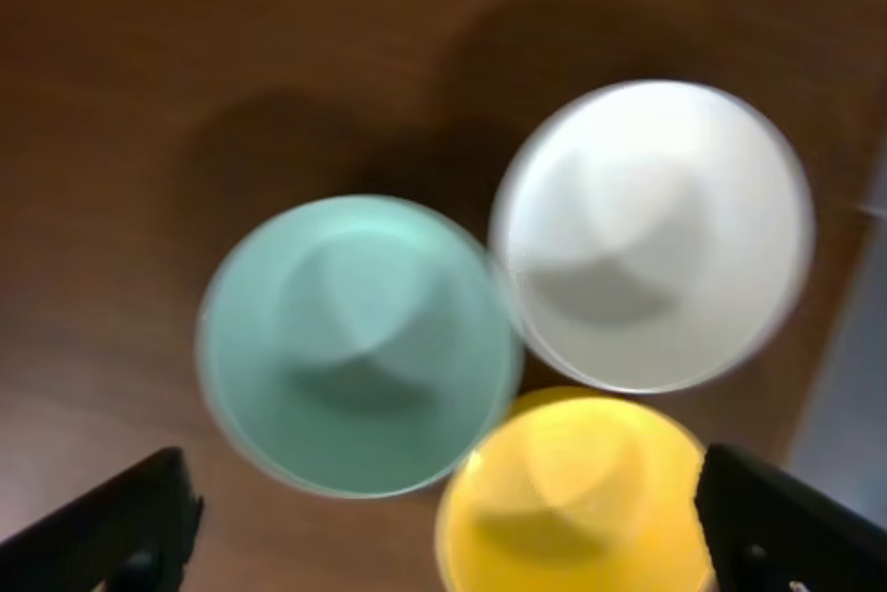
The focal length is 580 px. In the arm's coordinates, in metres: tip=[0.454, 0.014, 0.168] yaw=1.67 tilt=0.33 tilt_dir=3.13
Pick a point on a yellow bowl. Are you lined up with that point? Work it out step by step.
Yellow bowl: at (568, 517)
Spot straight below the gripper: (436, 296)
Error right in the image ≈ 0.067 m
Error up in the image ≈ -0.113 m
Image right, in the arm's axes = (cos(yaw), sin(yaw)) = (cos(1.67), sin(1.67)) = (-0.099, 0.995)
Image up, in the arm's axes = (-sin(yaw), cos(yaw)) = (-0.995, -0.099)
Move = error right × image right + error up × image up = 0.067 × (-0.099, 0.995) + (-0.113) × (-0.995, -0.099) = (0.106, 0.078) m
Target = tip + move = (0.454, 0.014) + (0.106, 0.078) = (0.560, 0.092) m
Length of the move = √(0.106² + 0.078²) = 0.132 m
Lined up (within 0.02 m)? 0.132 ≥ 0.02, so no
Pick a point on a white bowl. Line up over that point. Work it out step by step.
White bowl: at (653, 216)
Spot straight below the gripper: (436, 296)
Error right in the image ≈ 0.099 m
Error up in the image ≈ 0.037 m
Image right, in the arm's axes = (cos(yaw), sin(yaw)) = (cos(1.67), sin(1.67)) = (-0.099, 0.995)
Image up, in the arm's axes = (-sin(yaw), cos(yaw)) = (-0.995, -0.099)
Move = error right × image right + error up × image up = 0.099 × (-0.099, 0.995) + 0.037 × (-0.995, -0.099) = (-0.047, 0.095) m
Target = tip + move = (0.454, 0.014) + (-0.047, 0.095) = (0.407, 0.109) m
Length of the move = √((-0.047)² + 0.095²) = 0.106 m
Lined up before moving (within 0.02 m)? 0.106 ≥ 0.02, so no
